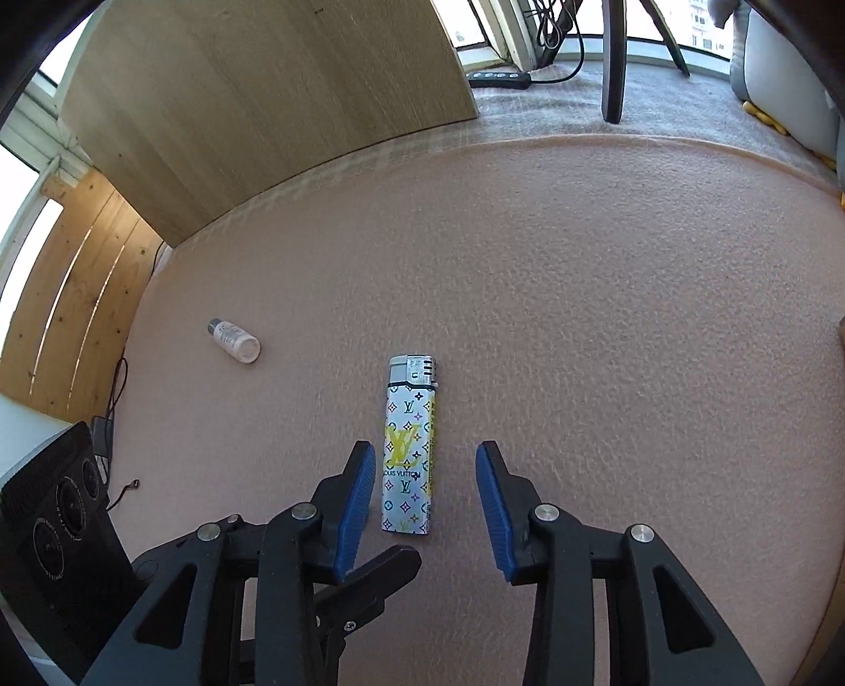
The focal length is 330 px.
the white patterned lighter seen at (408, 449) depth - 5 in
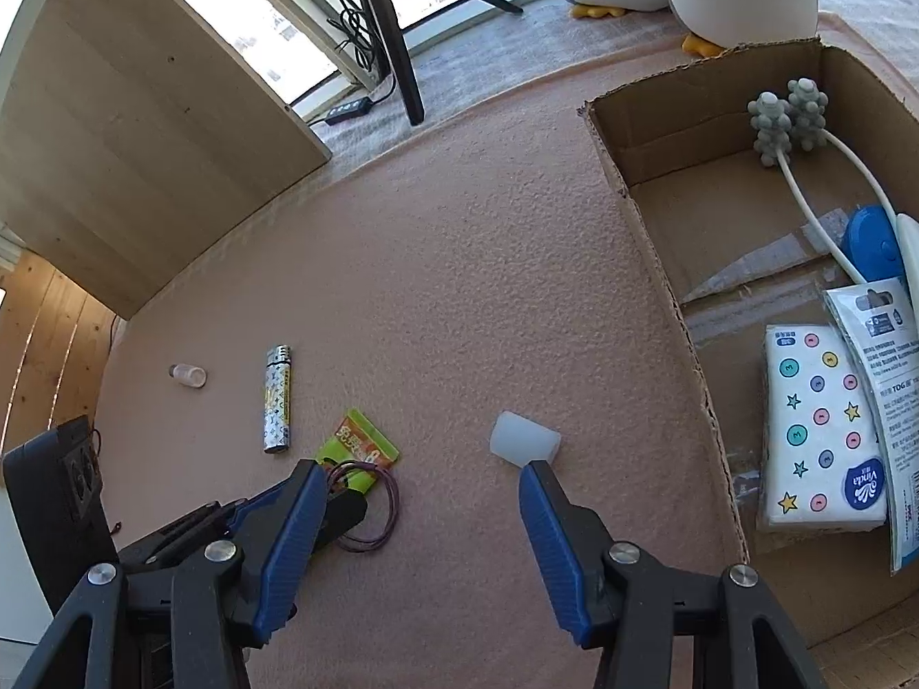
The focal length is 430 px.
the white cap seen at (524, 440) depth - 7 in
